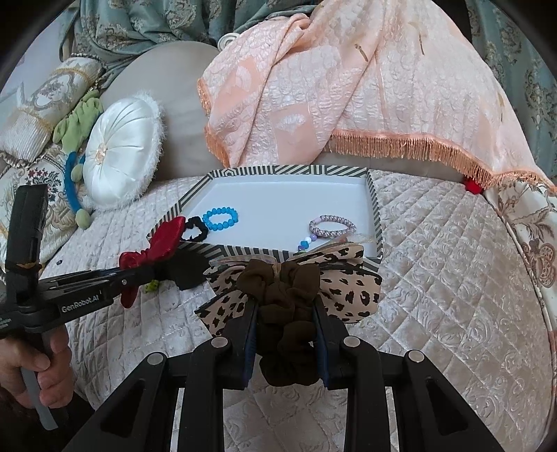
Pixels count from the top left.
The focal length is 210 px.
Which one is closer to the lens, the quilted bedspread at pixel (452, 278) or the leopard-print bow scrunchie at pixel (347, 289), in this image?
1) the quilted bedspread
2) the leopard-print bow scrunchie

2) the leopard-print bow scrunchie

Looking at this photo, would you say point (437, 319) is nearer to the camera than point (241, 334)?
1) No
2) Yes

1) No

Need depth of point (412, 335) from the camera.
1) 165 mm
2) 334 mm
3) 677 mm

1) 165 mm

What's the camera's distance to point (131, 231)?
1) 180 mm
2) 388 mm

2) 388 mm

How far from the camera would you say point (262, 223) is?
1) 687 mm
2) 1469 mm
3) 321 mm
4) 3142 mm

3) 321 mm

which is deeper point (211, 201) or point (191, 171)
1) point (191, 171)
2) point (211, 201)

1) point (191, 171)

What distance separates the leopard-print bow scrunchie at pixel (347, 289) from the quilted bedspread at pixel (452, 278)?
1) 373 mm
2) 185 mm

2) 185 mm

